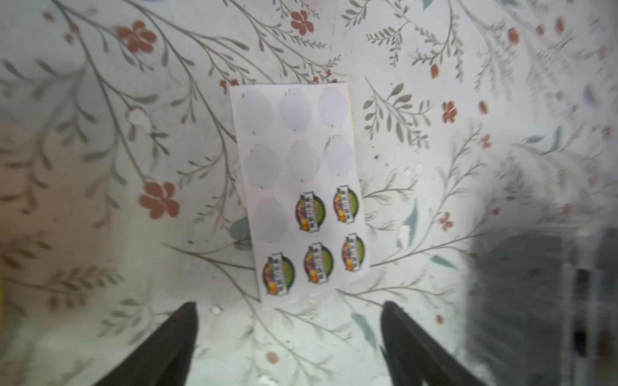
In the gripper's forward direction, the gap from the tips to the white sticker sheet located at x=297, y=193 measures 5 cm.
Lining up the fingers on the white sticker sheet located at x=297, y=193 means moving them 0 cm right and 3 cm up.
